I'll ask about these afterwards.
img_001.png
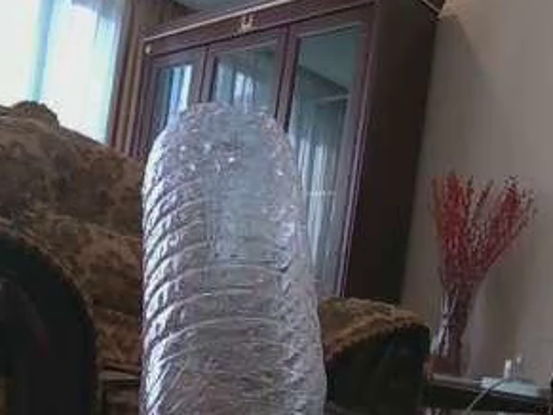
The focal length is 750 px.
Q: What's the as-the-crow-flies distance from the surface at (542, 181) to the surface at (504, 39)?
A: roughly 0.63 m
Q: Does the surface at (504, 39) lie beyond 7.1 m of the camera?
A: no
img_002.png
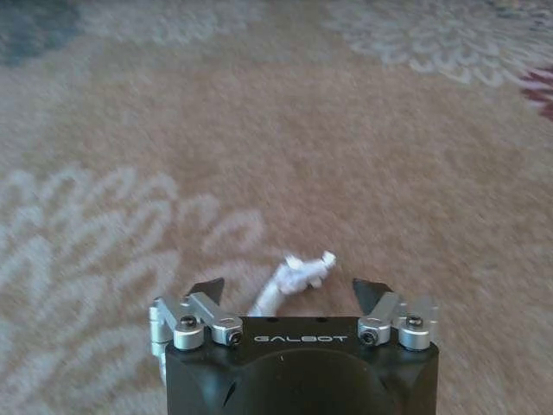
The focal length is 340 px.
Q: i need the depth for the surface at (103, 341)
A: roughly 0.24 m
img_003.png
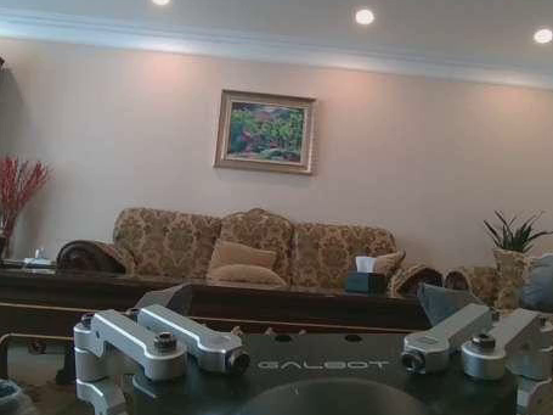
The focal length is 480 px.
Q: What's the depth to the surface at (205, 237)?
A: roughly 3.39 m
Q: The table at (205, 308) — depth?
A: roughly 1.57 m
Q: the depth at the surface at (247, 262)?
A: roughly 3.28 m
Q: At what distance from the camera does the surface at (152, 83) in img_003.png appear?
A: roughly 3.84 m
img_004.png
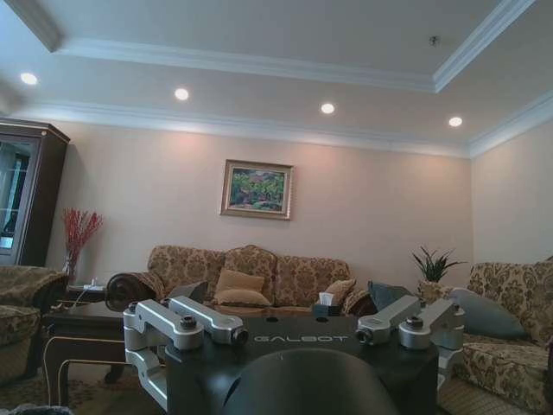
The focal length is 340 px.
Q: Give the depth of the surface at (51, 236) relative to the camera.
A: roughly 3.57 m
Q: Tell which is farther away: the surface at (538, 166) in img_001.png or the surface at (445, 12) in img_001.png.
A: the surface at (445, 12) in img_001.png
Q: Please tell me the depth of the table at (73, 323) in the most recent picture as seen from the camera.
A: roughly 1.48 m
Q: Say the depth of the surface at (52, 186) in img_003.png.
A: roughly 3.67 m
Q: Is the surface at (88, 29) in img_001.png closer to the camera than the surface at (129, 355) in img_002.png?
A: no
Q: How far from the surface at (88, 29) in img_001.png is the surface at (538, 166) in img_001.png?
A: roughly 2.39 m
